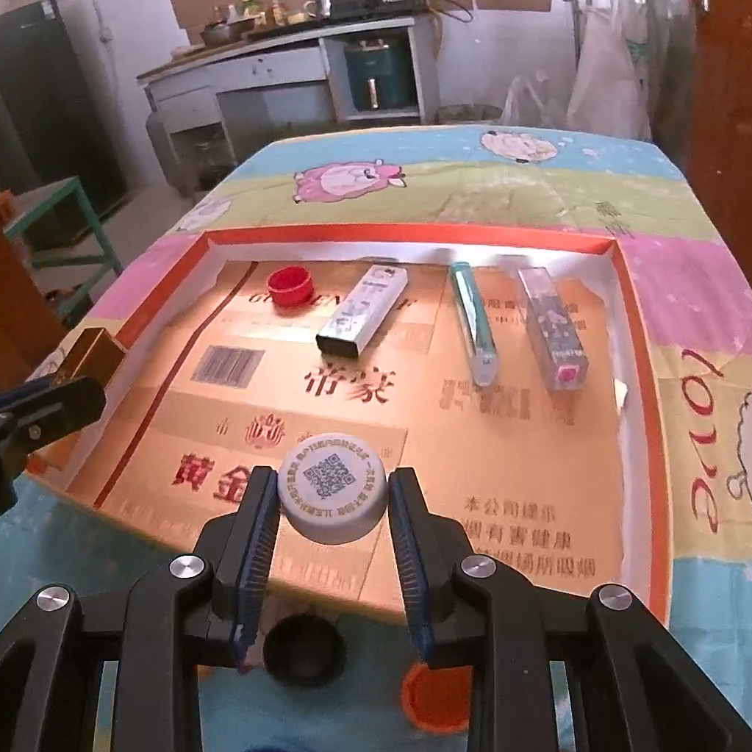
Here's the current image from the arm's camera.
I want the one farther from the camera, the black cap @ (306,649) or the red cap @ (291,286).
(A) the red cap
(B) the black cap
A
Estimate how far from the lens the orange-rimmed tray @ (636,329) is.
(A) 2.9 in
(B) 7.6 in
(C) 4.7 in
B
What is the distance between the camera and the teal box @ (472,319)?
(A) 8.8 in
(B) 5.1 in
A
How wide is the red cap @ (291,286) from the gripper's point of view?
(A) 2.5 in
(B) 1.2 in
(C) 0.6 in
B
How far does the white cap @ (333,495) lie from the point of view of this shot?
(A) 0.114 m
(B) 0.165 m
A
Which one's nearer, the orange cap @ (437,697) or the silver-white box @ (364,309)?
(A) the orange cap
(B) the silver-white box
A
